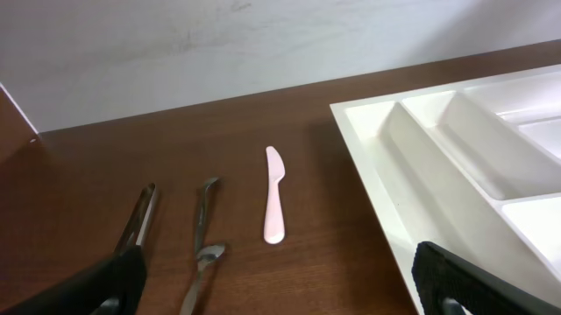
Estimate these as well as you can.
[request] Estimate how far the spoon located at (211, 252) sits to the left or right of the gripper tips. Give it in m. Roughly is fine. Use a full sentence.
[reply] The arm's lateral step to align the jaws with the spoon located at (211, 252) is 0.07 m left.
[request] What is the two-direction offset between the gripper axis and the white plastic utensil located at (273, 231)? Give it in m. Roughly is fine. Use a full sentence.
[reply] The sideways and vertical offset from the gripper's axis to the white plastic utensil located at (273, 231) is 0.01 m left and 0.13 m down.
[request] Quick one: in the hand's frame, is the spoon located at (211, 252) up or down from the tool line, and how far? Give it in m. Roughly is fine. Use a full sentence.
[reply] In the tool frame, the vertical correction needed to align with the spoon located at (211, 252) is 0.14 m down.
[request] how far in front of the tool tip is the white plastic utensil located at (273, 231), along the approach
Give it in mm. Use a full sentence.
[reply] In the gripper's forward direction, the gap from the tips to the white plastic utensil located at (273, 231) measures 166 mm.
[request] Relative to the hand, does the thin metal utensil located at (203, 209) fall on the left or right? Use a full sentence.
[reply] To reach the thin metal utensil located at (203, 209), the hand has to go left.
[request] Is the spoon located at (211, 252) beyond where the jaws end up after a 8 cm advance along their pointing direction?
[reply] Yes.
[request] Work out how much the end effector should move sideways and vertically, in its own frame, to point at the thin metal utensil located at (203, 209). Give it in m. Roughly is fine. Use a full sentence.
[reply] The alignment correction needed for the thin metal utensil located at (203, 209) in the gripper frame is 0.10 m left and 0.14 m down.
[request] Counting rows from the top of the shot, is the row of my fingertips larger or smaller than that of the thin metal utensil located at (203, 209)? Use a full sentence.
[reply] The row number is larger for the fingertips.
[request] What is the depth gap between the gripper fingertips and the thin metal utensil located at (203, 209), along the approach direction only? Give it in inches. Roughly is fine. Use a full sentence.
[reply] The fingertips would come level with the thin metal utensil located at (203, 209) after a forward move of 8 in.
